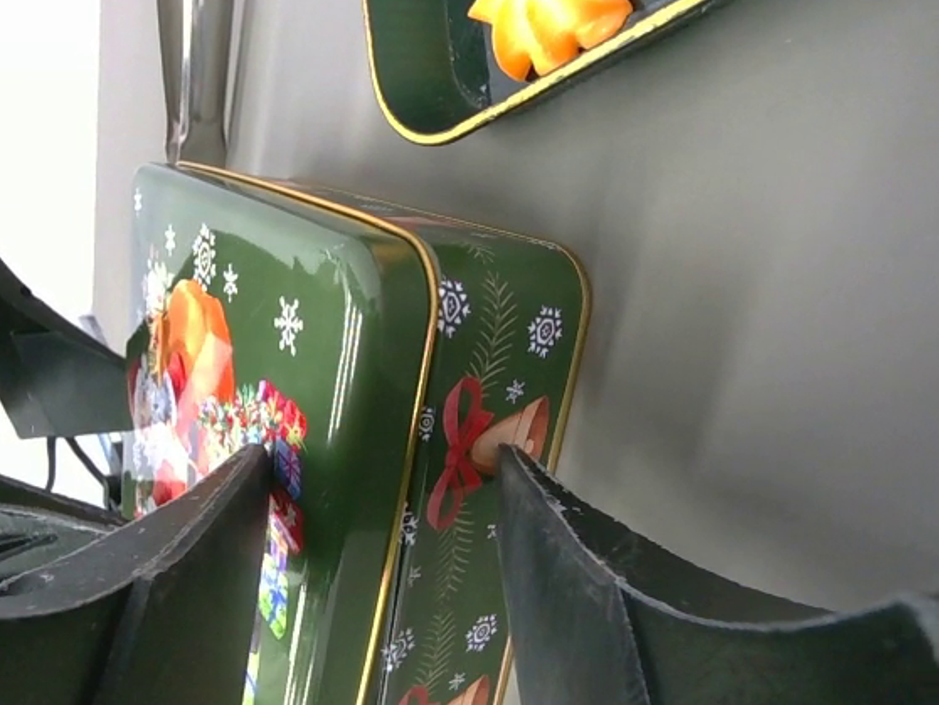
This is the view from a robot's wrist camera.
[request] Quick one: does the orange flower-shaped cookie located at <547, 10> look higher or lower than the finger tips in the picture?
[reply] Higher
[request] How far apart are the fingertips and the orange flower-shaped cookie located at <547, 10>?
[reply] About 0.103 metres
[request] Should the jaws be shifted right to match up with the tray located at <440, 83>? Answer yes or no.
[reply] Yes
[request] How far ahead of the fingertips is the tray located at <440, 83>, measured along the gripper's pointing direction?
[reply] About 0.091 metres
